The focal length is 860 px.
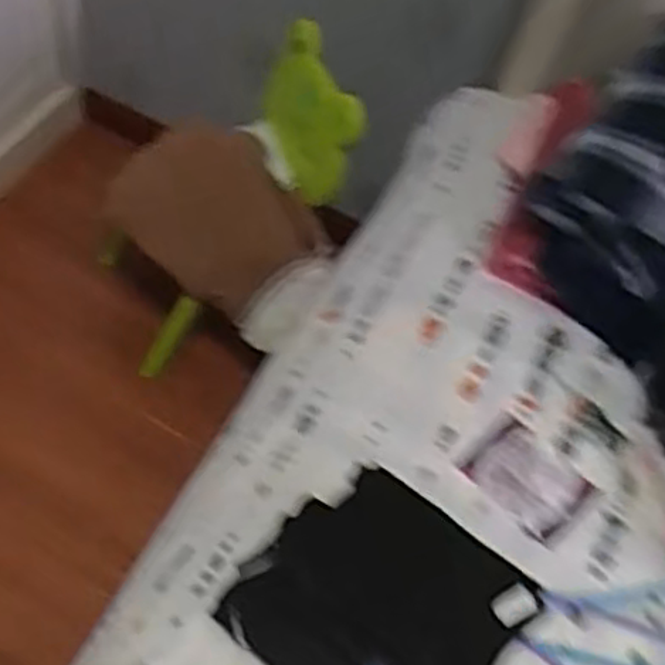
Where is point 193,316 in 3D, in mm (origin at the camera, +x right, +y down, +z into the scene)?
(-238, -24, 1451)

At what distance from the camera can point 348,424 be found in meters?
0.873

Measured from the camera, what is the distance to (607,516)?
862 millimetres

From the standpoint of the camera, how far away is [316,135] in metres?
1.367

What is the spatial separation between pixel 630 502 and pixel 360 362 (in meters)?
0.290

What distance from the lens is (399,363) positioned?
915 mm

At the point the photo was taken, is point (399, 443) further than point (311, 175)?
No

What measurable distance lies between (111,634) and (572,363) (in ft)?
1.786

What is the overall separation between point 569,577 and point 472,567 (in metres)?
0.182

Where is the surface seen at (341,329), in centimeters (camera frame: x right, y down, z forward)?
(0.5, 0.0, 94.7)

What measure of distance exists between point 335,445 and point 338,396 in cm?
6.0

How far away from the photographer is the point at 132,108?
179.0 cm

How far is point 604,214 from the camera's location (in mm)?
889

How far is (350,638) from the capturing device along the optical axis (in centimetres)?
68.0

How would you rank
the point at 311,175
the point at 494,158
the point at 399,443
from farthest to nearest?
the point at 311,175
the point at 494,158
the point at 399,443

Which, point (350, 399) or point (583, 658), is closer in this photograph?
point (583, 658)

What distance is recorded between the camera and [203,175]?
144.2 cm

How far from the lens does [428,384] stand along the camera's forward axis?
2.960 feet

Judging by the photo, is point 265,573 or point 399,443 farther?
point 399,443

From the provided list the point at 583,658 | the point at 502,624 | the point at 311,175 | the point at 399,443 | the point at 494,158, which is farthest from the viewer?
the point at 311,175

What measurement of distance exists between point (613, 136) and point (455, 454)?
347 mm

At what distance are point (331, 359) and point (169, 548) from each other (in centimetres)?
26.5

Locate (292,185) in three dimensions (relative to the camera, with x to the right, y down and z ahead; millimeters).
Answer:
(-70, -230, 1420)
